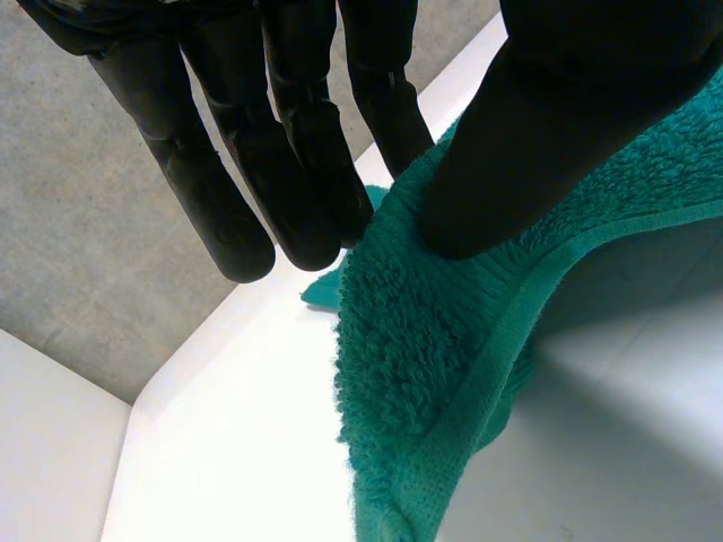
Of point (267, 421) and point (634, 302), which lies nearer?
point (634, 302)

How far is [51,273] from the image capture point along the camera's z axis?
571 mm

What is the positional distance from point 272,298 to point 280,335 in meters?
0.096

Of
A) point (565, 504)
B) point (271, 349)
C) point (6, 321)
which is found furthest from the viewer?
point (6, 321)

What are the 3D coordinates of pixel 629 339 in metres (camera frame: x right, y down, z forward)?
(0.106, 0.026, 0.175)

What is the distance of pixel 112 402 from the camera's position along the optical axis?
0.606 metres

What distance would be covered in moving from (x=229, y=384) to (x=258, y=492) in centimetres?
16.2

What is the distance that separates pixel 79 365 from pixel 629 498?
0.670 m

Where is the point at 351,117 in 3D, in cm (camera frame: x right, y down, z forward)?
(-1.6, -23.4, 66.0)

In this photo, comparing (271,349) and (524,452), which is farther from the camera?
(271,349)

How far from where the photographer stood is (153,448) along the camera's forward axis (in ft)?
1.472

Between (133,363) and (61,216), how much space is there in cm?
22.2

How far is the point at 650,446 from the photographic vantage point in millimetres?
145

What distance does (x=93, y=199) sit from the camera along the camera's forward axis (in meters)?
0.567

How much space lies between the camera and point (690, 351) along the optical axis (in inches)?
6.18

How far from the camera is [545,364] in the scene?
19.2cm

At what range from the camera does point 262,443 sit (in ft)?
1.014

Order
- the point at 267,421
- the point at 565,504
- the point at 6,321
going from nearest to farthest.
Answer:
the point at 565,504, the point at 267,421, the point at 6,321

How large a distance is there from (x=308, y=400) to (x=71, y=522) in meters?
0.286

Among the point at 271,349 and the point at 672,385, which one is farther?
the point at 271,349

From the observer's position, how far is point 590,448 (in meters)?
0.157

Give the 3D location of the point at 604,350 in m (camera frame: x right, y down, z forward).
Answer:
(0.098, 0.031, 0.178)

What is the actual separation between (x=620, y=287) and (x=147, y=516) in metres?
0.382
